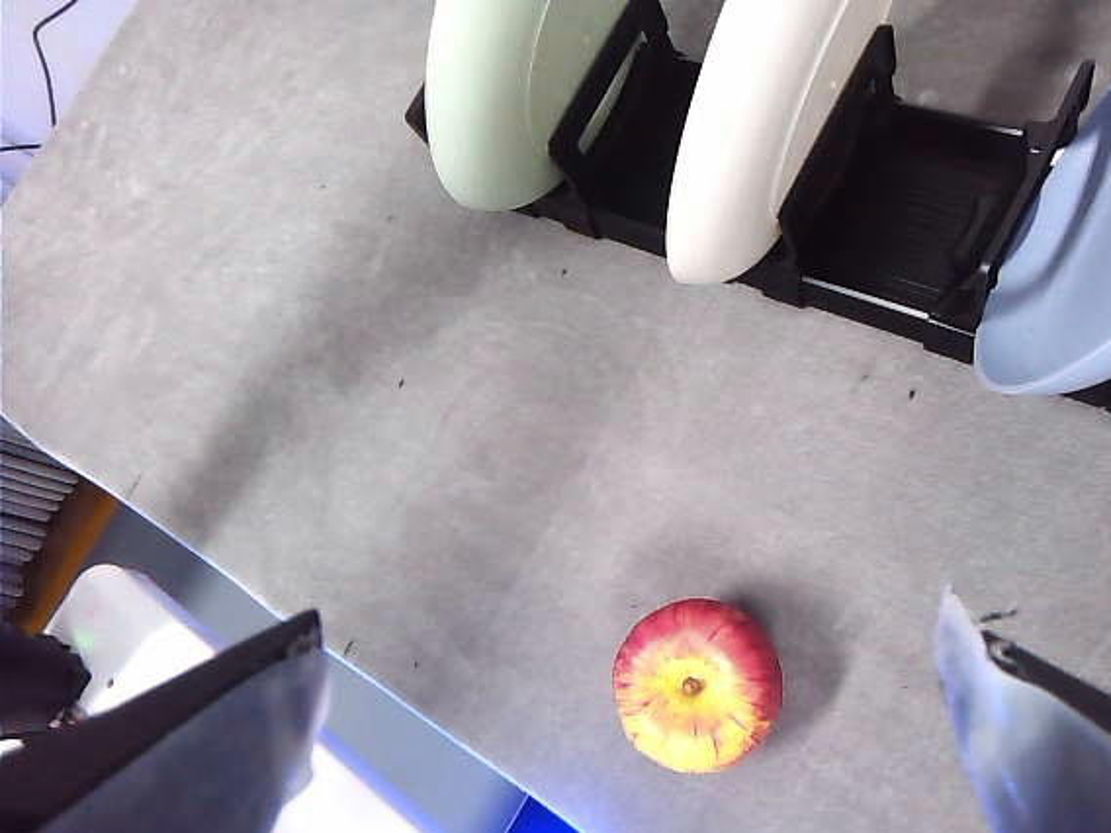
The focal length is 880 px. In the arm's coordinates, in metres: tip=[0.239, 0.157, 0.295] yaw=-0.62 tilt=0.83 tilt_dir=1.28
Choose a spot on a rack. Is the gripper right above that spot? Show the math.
Rack: pixel (881, 196)
Spot straight below the gripper: (855, 770)
Error right in the image ≈ 0.040 m
Error up in the image ≈ 0.278 m
Image right, in the arm's axes = (cos(yaw), sin(yaw)) = (cos(-0.62), sin(-0.62)) = (0.814, -0.581)
Image up, in the arm's axes = (-sin(yaw), cos(yaw)) = (0.581, 0.814)
Move = error right × image right + error up × image up = 0.040 × (0.814, -0.581) + 0.278 × (0.581, 0.814) = (0.194, 0.203) m
New position = tip + move = (0.239, 0.157) + (0.194, 0.203) = (0.433, 0.360) m
Length of the move = √(0.194² + 0.203²) = 0.281 m
Lined up (within 0.02 m)? 0.281 ≥ 0.02, so no
